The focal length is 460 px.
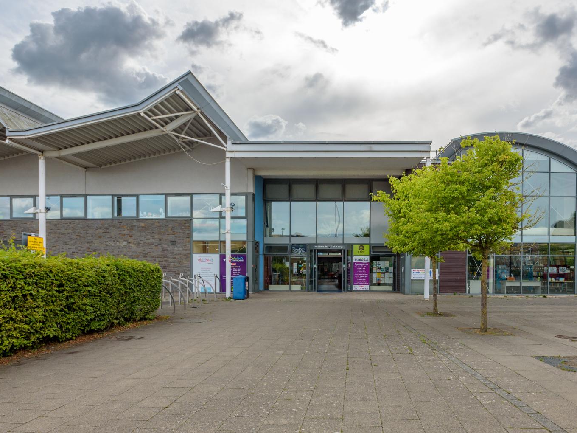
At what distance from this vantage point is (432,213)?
1111 centimetres

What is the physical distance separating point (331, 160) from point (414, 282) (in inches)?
293

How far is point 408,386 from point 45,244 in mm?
20267

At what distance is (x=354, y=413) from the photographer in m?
4.73

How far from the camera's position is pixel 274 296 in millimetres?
21311

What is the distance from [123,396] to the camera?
17.8 ft

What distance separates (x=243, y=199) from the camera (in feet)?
75.3

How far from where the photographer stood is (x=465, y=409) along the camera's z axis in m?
4.79

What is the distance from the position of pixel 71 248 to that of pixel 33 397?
20.6 m

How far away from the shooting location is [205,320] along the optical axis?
1294cm

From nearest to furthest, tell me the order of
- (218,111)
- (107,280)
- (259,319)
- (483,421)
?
1. (483,421)
2. (107,280)
3. (259,319)
4. (218,111)

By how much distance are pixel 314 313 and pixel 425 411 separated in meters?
9.83

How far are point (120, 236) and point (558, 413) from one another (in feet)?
73.5

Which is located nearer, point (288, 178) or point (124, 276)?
point (124, 276)

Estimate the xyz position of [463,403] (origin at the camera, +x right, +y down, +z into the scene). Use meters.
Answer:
(1.96, 2.08, 4.99)

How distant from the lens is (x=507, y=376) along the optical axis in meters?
6.15

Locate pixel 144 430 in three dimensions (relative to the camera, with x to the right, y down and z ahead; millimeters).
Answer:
(-1308, 1959, 4331)

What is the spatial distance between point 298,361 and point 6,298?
14.9 feet

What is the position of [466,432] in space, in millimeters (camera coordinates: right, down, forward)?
(1641, 1991, 4134)

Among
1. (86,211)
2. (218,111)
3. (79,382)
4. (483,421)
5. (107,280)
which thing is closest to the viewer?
(483,421)

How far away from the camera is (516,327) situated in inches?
443

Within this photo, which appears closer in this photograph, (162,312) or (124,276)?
(124,276)

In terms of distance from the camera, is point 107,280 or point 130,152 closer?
point 107,280
